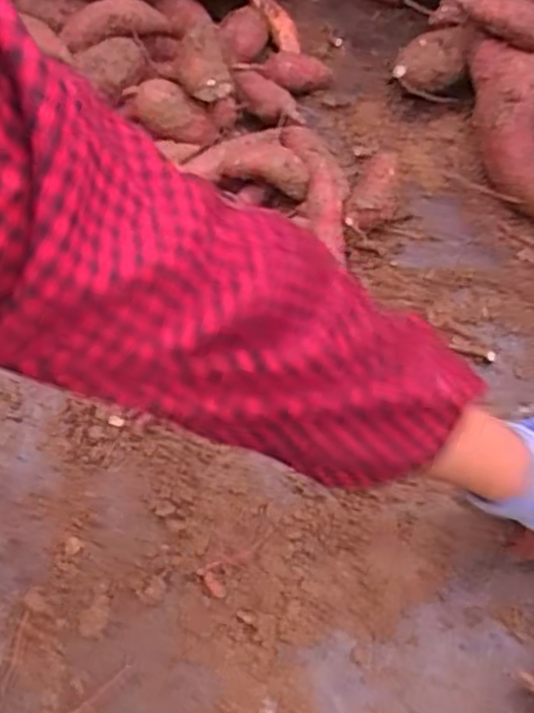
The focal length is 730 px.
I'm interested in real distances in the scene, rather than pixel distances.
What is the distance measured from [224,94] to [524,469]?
1.431 feet

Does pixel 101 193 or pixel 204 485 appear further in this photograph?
pixel 204 485

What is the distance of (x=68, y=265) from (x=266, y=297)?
97mm

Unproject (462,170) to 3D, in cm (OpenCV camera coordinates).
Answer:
(18.3, -17.4, 70.4)

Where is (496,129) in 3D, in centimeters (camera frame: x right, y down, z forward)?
(19.7, -19.4, 64.6)

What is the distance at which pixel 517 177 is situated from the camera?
2.106 feet

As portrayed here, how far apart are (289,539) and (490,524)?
0.497 ft

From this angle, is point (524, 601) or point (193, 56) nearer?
point (524, 601)

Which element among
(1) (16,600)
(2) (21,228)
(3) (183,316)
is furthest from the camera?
(1) (16,600)

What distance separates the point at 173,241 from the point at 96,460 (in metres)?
0.353

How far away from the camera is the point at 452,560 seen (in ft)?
1.764

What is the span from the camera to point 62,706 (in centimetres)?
47.9

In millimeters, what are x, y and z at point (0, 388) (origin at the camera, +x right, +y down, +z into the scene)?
(-220, 26, 596)

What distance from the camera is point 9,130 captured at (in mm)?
212

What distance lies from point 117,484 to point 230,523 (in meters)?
0.095

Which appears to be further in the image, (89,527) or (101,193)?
(89,527)

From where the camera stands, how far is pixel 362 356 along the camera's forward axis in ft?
1.069

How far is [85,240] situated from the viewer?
0.229 m

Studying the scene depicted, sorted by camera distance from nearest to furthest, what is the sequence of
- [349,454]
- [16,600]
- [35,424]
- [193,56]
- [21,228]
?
[21,228] → [349,454] → [16,600] → [35,424] → [193,56]

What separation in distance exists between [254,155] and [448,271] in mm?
197

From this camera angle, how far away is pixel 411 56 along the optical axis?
708 mm

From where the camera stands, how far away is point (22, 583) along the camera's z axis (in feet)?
1.692

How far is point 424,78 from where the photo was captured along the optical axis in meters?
0.702
